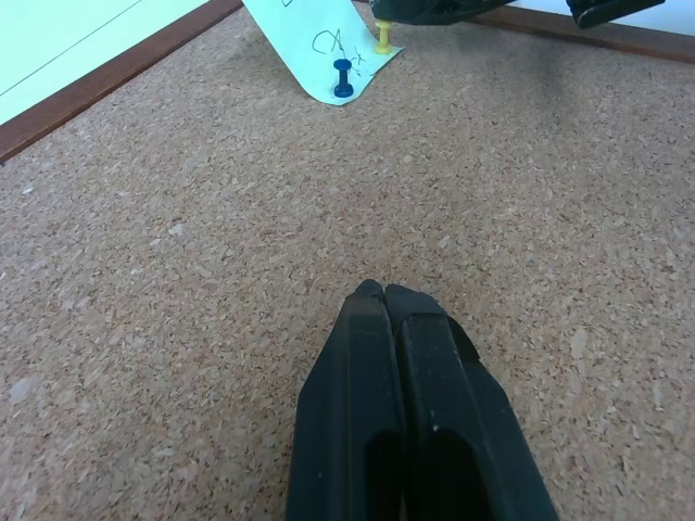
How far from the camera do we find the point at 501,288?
10.9cm

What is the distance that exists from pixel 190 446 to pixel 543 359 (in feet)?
0.261

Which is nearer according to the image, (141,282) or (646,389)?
(646,389)

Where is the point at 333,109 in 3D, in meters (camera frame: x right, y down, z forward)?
(-0.005, -0.058, 0.160)

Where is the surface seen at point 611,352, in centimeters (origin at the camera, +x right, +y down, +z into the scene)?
(6.0, 2.0, 9.8)

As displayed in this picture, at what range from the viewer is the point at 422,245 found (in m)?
0.119

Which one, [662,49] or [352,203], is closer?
[352,203]

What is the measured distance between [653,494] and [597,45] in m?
0.171

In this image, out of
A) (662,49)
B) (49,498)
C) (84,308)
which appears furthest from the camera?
(662,49)

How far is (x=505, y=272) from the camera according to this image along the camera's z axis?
0.368 ft

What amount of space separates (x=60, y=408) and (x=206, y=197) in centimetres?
6.9

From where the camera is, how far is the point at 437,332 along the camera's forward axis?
0.074 metres

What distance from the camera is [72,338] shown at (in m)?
0.107

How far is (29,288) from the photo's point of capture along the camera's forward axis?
117 millimetres

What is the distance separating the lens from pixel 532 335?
0.332ft

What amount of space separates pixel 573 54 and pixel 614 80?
2.2 cm

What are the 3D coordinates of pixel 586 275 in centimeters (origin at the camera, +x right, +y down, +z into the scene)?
(6.2, 0.3, 11.0)

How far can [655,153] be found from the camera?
0.136 metres

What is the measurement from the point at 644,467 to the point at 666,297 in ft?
0.143

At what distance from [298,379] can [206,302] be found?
0.108 ft

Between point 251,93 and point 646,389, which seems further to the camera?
point 251,93

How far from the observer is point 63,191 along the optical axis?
0.458 ft

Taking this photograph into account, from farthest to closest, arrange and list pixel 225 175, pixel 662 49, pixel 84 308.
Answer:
pixel 662 49, pixel 225 175, pixel 84 308
